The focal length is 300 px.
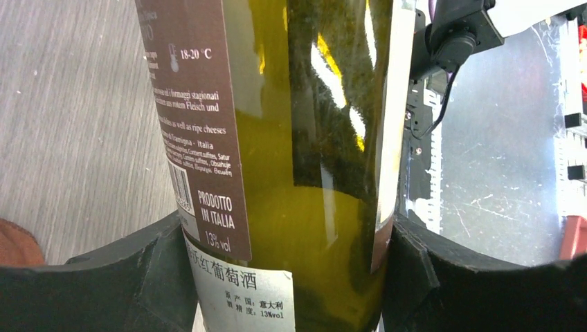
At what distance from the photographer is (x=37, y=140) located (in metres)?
0.255

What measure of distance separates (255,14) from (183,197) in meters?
0.050

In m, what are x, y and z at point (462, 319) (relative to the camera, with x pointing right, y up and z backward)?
(0.035, -0.031, -0.061)

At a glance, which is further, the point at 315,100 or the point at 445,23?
the point at 445,23

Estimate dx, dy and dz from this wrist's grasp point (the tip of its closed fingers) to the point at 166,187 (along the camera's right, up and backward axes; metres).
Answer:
(-0.123, -0.002, -0.146)

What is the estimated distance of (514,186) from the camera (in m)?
0.539

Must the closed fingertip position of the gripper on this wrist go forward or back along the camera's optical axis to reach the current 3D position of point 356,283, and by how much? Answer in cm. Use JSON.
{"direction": "back", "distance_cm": 6.5}

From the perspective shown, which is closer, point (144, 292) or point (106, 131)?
point (144, 292)

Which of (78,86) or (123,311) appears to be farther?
(78,86)

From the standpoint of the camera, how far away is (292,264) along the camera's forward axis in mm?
77

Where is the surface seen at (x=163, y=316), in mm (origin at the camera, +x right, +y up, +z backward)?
(-40, -46, -91)

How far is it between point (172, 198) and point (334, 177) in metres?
0.262

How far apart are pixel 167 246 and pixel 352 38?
8.0cm

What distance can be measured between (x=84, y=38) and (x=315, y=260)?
1.052 feet

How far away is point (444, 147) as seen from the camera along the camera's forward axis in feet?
1.546

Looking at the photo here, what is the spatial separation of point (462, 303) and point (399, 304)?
4.0 cm

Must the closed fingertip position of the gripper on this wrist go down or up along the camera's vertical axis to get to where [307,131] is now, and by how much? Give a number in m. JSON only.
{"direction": "up", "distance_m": 0.026}

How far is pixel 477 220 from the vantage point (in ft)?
1.587

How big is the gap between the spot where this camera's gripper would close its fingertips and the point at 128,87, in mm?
233

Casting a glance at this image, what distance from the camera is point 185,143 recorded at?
0.234ft

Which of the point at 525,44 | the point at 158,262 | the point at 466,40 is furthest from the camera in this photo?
the point at 525,44

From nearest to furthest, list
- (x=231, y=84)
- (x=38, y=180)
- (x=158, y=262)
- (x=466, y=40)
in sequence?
(x=231, y=84), (x=158, y=262), (x=38, y=180), (x=466, y=40)

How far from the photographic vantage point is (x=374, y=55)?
0.065 metres

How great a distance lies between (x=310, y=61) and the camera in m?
0.061

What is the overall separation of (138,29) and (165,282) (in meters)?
0.297

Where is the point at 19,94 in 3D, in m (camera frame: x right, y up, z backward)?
(-0.236, 0.063, -0.254)

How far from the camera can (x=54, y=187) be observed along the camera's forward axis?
0.256 m
